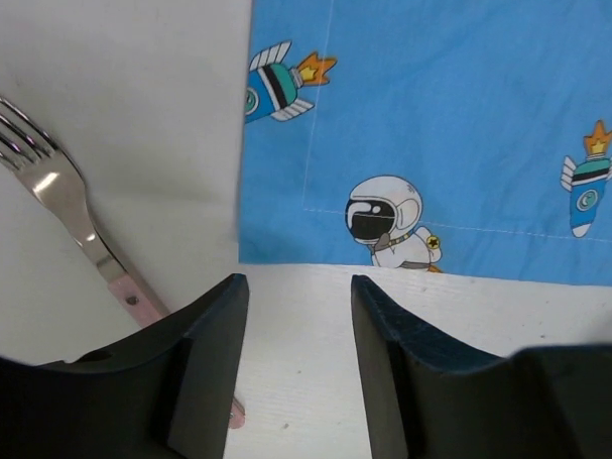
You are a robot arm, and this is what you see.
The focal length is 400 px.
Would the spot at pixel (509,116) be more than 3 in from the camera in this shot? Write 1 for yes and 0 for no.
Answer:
1
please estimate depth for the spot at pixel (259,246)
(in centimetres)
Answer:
Roughly 18.5 cm.
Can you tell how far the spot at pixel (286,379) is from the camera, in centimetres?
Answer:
Roughly 22.3 cm.
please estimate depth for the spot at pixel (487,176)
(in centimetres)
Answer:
Roughly 17.5 cm.
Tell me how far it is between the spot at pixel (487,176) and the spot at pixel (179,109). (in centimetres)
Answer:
Roughly 13.4 cm.
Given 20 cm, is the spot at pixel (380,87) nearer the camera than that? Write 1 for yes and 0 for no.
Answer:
1
